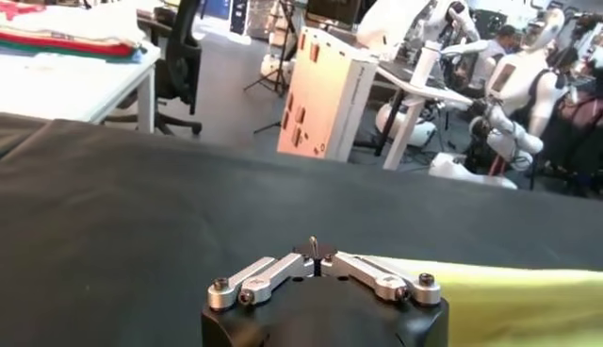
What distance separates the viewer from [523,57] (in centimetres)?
178.9

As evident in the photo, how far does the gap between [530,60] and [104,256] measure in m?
2.224

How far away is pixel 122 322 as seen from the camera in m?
0.250

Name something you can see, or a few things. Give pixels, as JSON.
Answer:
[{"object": "fabric", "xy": [509, 298]}]

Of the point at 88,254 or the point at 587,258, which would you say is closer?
the point at 88,254

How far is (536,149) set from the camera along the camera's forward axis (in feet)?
5.653

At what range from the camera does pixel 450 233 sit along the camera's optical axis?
476 millimetres

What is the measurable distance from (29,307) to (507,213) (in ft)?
2.256

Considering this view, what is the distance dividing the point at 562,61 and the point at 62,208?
297.1 cm

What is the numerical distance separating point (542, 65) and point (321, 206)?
1962 mm

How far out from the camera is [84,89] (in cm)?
58.9

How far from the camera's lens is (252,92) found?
127.78 inches

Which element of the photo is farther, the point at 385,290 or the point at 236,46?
the point at 236,46

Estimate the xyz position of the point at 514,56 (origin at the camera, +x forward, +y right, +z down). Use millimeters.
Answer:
(1842, 1281, -709)

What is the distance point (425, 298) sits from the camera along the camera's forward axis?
0.157 m

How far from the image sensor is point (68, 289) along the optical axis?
262mm

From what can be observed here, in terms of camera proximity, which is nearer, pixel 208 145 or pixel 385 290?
pixel 385 290

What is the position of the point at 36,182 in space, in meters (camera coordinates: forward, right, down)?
(0.353, -0.306, 0.009)
